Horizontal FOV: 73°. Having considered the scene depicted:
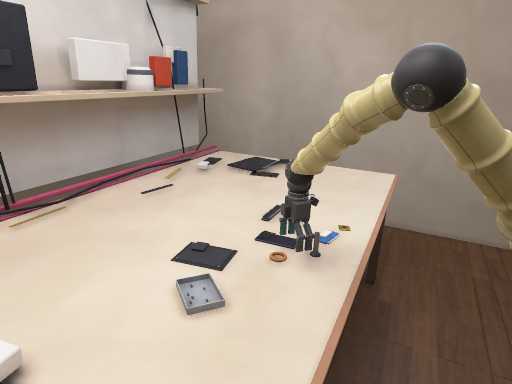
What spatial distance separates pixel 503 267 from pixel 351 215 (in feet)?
6.450

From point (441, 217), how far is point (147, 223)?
9.115 feet

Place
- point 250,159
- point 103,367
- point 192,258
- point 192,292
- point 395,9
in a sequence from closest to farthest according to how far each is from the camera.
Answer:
point 103,367
point 192,292
point 192,258
point 250,159
point 395,9

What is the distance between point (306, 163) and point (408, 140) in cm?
254.5

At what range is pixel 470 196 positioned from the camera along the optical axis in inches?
119.15

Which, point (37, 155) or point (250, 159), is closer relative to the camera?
point (37, 155)

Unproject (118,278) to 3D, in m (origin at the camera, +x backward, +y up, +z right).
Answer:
(-1.014, -0.252, -0.401)

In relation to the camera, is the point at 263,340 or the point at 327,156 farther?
the point at 327,156

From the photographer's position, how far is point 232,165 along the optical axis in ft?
7.366

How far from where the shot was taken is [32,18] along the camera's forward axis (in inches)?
63.19

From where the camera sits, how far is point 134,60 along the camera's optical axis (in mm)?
2186

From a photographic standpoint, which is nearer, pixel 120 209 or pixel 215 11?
pixel 120 209

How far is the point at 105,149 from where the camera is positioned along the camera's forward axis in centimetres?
209.9

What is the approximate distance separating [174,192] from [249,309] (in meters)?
0.996

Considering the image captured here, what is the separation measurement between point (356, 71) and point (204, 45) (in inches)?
65.15

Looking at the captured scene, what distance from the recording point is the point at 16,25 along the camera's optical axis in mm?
1409

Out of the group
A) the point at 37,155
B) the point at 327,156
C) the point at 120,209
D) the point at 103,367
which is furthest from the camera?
the point at 37,155

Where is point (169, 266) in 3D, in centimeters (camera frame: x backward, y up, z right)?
(-108.6, -23.3, -27.0)

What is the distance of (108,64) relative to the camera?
1859mm

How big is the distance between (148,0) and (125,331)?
2114mm

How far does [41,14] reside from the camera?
5.373 feet

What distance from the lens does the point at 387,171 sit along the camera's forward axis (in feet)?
10.740

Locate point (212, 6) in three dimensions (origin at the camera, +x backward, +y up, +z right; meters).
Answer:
(-3.589, 1.913, -0.449)
